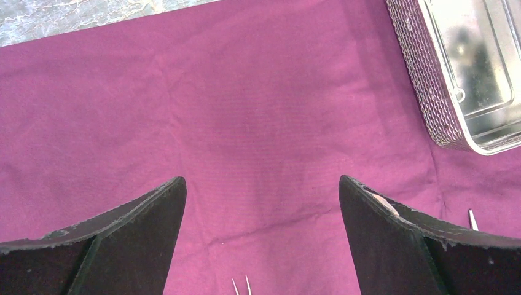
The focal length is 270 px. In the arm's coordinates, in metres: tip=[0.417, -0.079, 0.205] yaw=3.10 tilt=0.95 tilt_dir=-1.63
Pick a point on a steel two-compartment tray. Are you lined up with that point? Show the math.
Steel two-compartment tray: at (458, 34)
Where the gripper would land, going straight down: (257, 172)
Offset right in the picture ≈ 0.267 m
Offset up in the picture ≈ 0.182 m
Picture right, in the arm's axes = (cos(yaw), sin(yaw)) = (cos(3.10), sin(3.10)) = (-0.999, 0.042)
Picture up, in the arm's axes = (-sin(yaw), cos(yaw)) = (-0.042, -0.999)
Move = offset right × picture right + offset up × picture up = 0.267 × (-0.999, 0.042) + 0.182 × (-0.042, -0.999) = (-0.274, -0.171) m
New position = tip + move = (0.417, -0.079) + (-0.274, -0.171) = (0.143, -0.250) m
Distance to move = √((-0.274)² + (-0.171)²) = 0.323 m
Lined up (within 0.02 m)? 0.323 ≥ 0.02, so no
